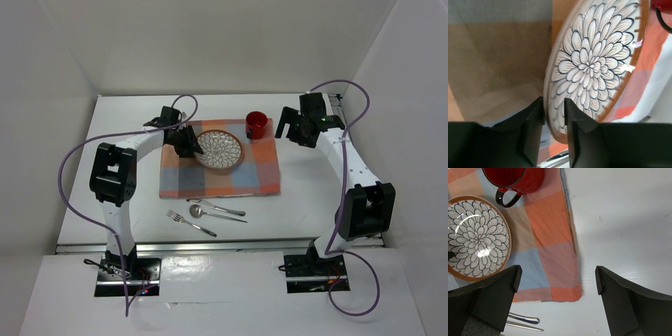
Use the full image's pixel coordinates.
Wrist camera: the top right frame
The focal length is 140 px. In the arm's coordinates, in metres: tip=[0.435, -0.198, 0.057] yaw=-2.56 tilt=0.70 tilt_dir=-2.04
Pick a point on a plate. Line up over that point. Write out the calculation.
Plate: pixel (591, 66)
Spot straight below the gripper: (550, 97)
Gap right in the image ≈ 0.081 m
Gap up in the image ≈ 0.012 m
Image right, in the arm's axes = (cos(yaw), sin(yaw)) = (cos(-2.56), sin(-2.56)) = (-0.836, -0.549)
Image up, in the arm's axes = (-sin(yaw), cos(yaw)) = (0.549, -0.836)
Move = gap right · image right + gap up · image up = 0.081 · (-0.836, -0.549) + 0.012 · (0.549, -0.836) = (-0.061, -0.055) m
Goal = tip + move = (0.435, -0.198) + (-0.061, -0.055) = (0.374, -0.253) m
Length of the move = √((-0.061)² + (-0.055)²) = 0.082 m
Lined up already (within 0.02 m)? 0.082 ≥ 0.02, so no
